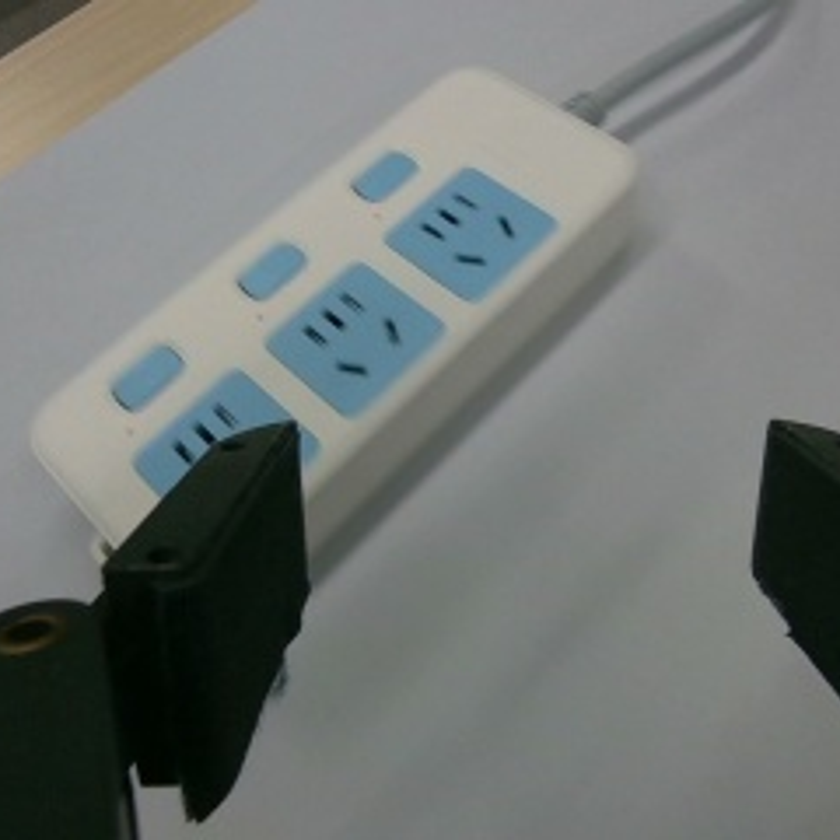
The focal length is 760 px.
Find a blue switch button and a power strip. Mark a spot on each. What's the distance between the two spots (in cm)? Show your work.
Blue switch button: pixel (274, 271), depth ≈ 20.1 cm
Power strip: pixel (344, 323), depth ≈ 19.1 cm
Offset across the image ≈ 2.5 cm
Depth offset = 20.1 - 19.1 = 1.0 cm
Straight-line distance = sqrt(offset across the image^2 + depth offset^2) = sqrt(2.5^2 + 1.0^2) = 2.7 cm
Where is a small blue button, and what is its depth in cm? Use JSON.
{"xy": [155, 369], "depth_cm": 19.0}
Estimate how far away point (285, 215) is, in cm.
21.1
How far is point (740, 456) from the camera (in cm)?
20.0
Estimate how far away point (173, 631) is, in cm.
6.7
